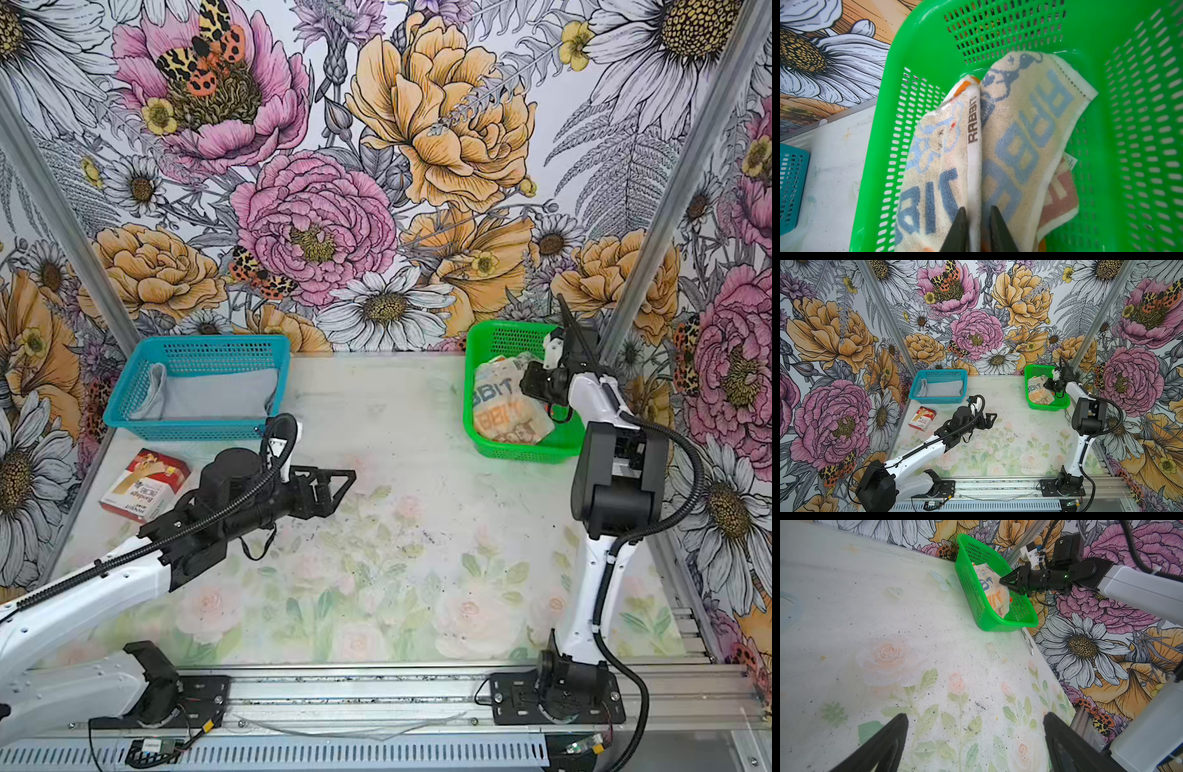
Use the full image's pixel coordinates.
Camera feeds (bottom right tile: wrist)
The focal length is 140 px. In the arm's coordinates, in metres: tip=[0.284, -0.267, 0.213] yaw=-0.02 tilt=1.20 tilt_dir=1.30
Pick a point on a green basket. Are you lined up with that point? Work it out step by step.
Green basket: pixel (997, 625)
Going straight down, the gripper lands at: (906, 745)
Gap right in the image ≈ 0.163 m
Gap up in the image ≈ 0.277 m
Image right, in the arm's axes = (cos(yaw), sin(yaw)) = (cos(-0.02), sin(-0.02)) = (1.000, -0.020)
Image up, in the arm's axes = (-sin(yaw), cos(yaw)) = (0.020, 1.000)
Move = gap right × image right + gap up × image up = 0.163 × (1.000, -0.020) + 0.277 × (0.020, 1.000) = (0.169, 0.274) m
Goal = tip + move = (0.284, -0.267) + (0.169, 0.274) = (0.453, 0.007) m
Length of the move = √(0.169² + 0.274²) = 0.322 m
Lined up (within 0.02 m)? 0.322 ≥ 0.02, so no
